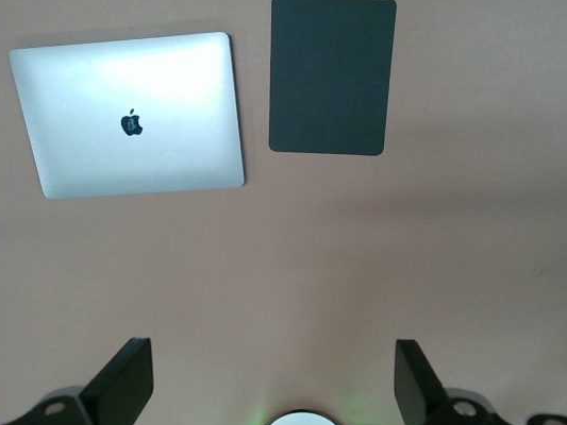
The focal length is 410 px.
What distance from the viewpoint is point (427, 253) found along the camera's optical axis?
63.1 cm

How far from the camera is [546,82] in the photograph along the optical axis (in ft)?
1.795

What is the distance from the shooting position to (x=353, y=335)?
0.682 m

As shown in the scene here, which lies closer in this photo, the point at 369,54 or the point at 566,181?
the point at 369,54

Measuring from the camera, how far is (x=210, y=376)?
0.722 metres

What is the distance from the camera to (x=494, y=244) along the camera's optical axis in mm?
621

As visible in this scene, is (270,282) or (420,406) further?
(270,282)

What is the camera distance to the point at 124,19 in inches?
21.95

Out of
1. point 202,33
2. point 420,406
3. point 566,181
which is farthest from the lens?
point 566,181

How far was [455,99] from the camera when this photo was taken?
0.561 meters

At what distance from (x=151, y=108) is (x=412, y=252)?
43.9 cm

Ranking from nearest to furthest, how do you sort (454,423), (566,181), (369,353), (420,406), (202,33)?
(454,423) < (420,406) < (202,33) < (566,181) < (369,353)

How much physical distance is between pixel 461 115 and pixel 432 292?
278 millimetres

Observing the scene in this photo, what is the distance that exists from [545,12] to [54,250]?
793 millimetres

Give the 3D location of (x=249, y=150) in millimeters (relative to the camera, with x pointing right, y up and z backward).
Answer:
(-49, 90, -600)

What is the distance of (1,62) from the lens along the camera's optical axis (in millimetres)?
584

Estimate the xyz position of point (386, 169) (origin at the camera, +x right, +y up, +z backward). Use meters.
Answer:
(0.151, 0.063, -0.596)

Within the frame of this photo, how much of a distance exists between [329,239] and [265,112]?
0.214 metres

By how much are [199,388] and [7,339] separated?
33.7 centimetres

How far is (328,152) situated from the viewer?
59.4cm

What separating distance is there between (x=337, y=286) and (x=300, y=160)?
21.0 centimetres

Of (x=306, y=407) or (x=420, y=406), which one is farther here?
(x=306, y=407)

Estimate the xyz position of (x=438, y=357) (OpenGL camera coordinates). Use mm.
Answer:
(261, -244, -685)
